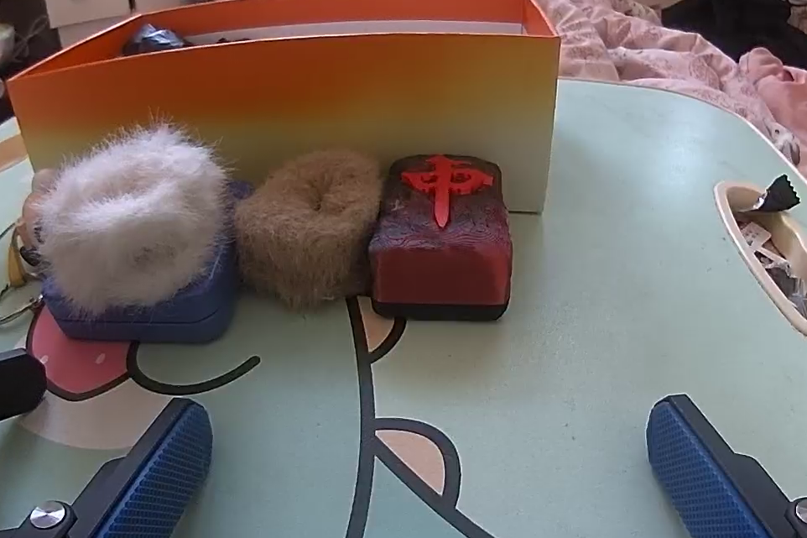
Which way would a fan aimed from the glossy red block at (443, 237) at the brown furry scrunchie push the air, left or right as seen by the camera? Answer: left
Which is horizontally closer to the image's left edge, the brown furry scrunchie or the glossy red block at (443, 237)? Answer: the brown furry scrunchie
